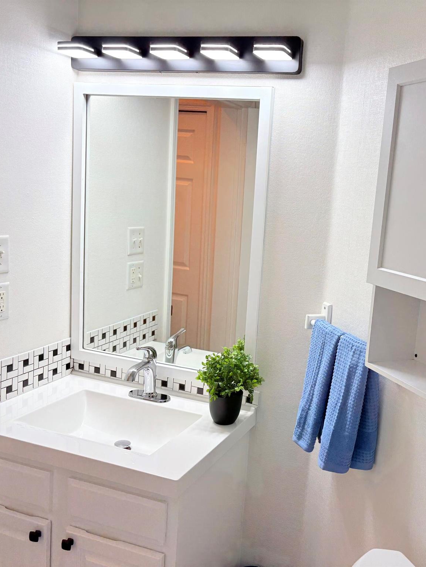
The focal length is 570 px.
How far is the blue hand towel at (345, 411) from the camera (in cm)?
163.3
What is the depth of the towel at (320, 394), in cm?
178.7
